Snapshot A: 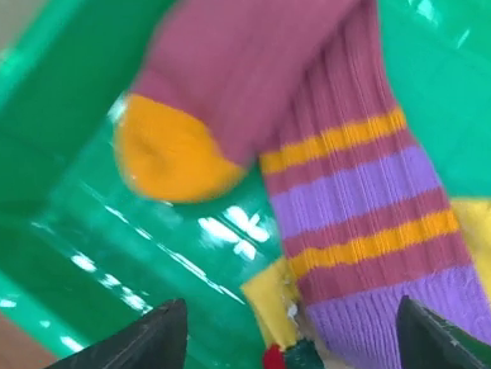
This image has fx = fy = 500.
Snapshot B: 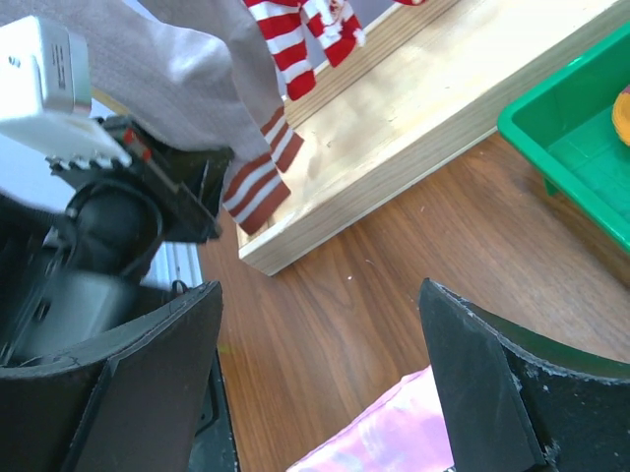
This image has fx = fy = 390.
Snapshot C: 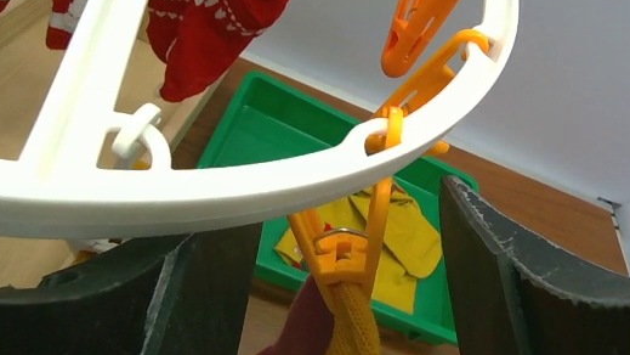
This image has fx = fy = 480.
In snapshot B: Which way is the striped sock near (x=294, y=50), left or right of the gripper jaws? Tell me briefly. Left, as far as I can tell.
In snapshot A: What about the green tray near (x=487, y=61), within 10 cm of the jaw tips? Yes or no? no
